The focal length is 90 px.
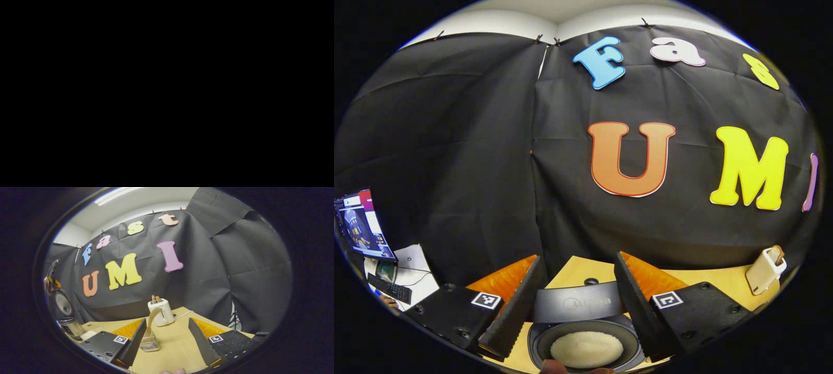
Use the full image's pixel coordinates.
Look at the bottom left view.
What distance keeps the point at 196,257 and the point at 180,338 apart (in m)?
0.694

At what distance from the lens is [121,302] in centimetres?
69.0

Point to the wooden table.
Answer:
(172, 353)

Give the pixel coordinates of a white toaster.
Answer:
(160, 311)

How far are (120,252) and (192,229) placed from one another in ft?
2.529

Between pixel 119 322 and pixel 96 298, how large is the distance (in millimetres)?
401

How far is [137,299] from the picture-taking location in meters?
0.695

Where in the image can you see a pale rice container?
[90,333]

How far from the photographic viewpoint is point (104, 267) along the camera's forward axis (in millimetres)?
716

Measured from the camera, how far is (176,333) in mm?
350

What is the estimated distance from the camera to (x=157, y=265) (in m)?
0.680

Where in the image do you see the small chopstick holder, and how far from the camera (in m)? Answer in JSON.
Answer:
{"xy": [149, 342], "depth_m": 0.233}

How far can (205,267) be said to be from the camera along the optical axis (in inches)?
25.92

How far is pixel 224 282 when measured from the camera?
60.8 centimetres

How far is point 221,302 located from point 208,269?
0.349 m

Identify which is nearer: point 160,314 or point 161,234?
point 160,314

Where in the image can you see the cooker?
[69, 327]

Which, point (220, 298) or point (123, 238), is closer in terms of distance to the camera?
point (220, 298)

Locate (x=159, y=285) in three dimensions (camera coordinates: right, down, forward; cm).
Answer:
(-4.4, -2.2, 69.5)

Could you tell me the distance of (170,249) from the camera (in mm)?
678

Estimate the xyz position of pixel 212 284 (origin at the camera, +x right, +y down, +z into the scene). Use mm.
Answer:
(399, -33, 655)

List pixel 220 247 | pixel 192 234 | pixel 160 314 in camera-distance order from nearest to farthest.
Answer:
pixel 160 314 < pixel 220 247 < pixel 192 234
